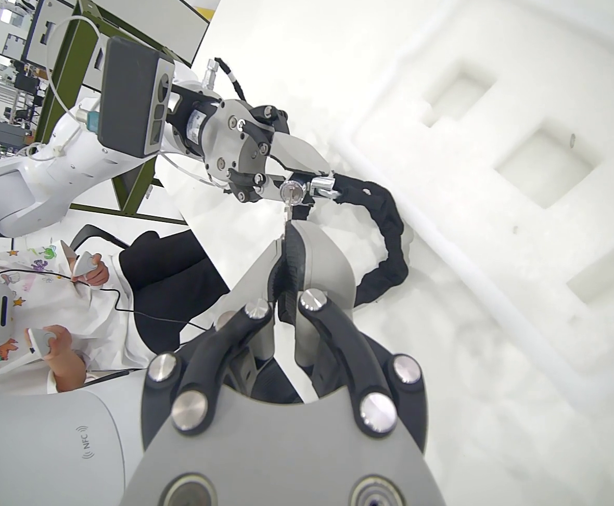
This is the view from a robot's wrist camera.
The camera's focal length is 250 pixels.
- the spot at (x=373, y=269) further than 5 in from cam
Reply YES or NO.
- YES
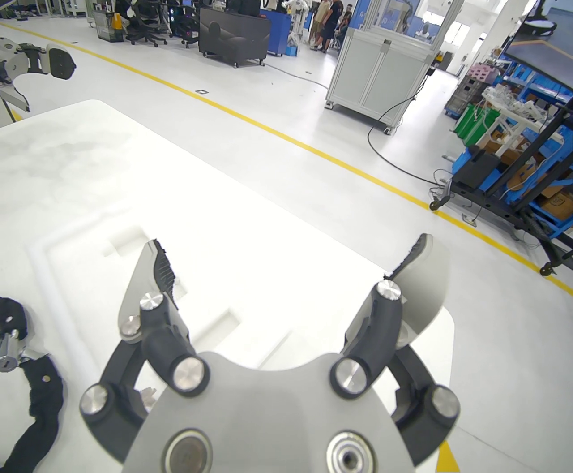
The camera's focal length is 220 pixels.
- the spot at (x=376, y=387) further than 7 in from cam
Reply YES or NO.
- YES
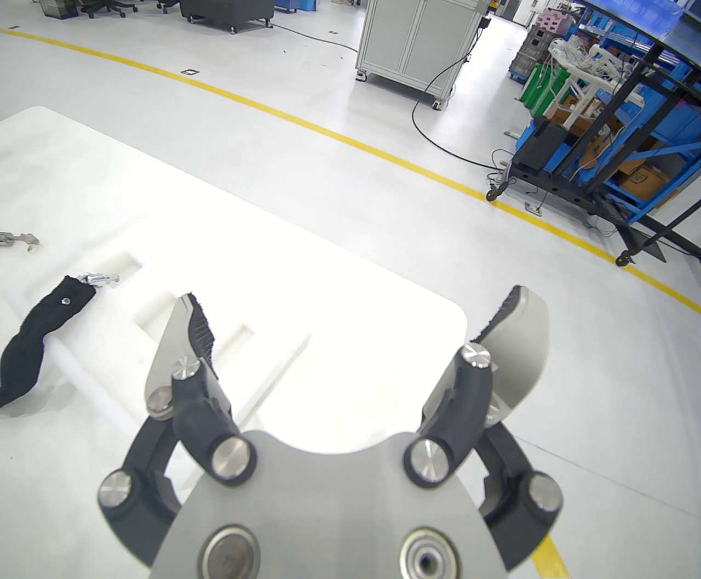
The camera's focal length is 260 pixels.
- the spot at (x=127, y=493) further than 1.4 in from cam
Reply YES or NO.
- YES
